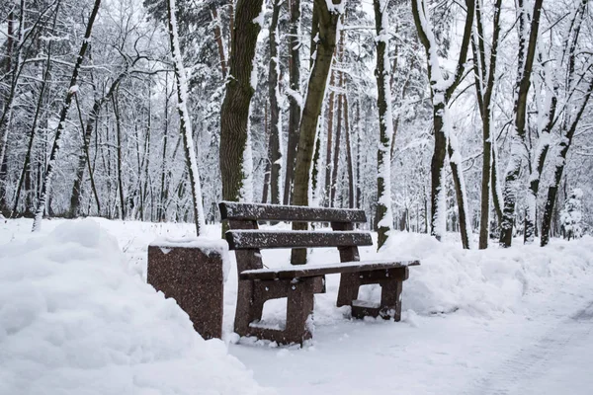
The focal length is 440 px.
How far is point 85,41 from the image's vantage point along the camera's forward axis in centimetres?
1042

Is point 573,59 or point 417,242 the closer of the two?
point 417,242

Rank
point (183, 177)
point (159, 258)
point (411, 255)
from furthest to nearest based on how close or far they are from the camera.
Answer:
point (183, 177) > point (411, 255) > point (159, 258)

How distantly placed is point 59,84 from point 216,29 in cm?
698

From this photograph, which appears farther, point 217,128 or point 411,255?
point 217,128

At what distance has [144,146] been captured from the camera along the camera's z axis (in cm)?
2698

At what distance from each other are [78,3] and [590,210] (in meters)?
42.5

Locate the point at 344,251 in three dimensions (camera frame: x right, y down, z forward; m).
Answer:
(0.52, 0.58, 4.75)

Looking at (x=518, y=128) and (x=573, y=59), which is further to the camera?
(x=573, y=59)

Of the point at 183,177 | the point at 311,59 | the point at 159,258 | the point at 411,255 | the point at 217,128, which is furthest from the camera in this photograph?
the point at 183,177

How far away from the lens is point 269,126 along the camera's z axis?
25.4 meters

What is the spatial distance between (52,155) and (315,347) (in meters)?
9.28

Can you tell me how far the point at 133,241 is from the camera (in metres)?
9.66

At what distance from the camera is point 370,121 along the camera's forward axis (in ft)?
97.9

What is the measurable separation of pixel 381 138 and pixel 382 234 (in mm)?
1803

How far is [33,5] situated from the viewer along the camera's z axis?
14.8 m

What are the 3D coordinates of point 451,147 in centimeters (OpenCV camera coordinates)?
(358, -116, 1022)

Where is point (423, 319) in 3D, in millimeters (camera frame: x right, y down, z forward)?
(1300, 1250, 4516)

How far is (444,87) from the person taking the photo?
26.2ft

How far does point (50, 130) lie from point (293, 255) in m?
14.2

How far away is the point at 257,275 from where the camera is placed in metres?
3.17

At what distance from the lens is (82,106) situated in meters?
20.6

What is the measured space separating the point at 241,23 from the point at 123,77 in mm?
10717
